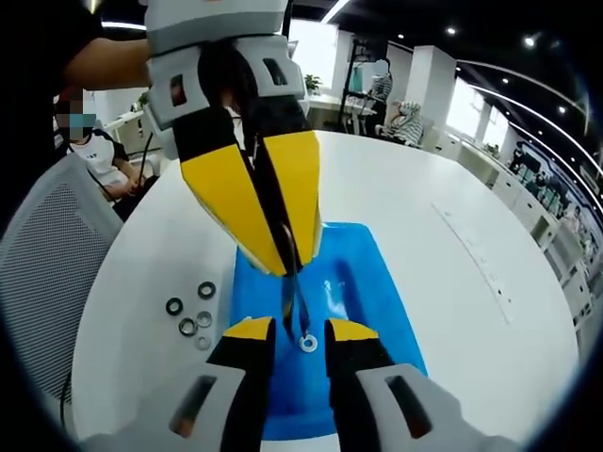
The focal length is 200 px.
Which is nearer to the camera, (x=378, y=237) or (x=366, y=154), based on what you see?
(x=378, y=237)

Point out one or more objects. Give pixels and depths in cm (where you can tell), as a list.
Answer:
- thin dark tweezers (290,296)
- container floor (378,282): 15.7 cm

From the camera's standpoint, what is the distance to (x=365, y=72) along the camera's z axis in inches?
51.73

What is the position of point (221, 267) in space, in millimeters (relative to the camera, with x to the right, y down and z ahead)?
(-86, 41, 197)

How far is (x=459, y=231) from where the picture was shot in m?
0.303

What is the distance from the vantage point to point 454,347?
14.1cm

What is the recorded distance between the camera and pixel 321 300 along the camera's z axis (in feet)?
0.596

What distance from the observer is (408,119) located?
1.652m

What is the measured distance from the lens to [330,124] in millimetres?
2415

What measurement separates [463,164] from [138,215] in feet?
11.057

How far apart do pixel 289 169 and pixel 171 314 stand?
177 millimetres

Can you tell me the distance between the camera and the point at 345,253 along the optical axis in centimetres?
20.8

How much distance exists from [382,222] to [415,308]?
146 mm

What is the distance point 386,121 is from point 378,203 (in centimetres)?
211.6

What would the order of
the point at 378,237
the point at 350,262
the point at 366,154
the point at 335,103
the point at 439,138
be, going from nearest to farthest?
the point at 350,262 → the point at 378,237 → the point at 366,154 → the point at 335,103 → the point at 439,138

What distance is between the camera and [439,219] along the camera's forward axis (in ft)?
1.052

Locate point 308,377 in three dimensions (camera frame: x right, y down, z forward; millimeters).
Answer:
(4, 116, 126)

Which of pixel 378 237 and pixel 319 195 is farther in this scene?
pixel 319 195
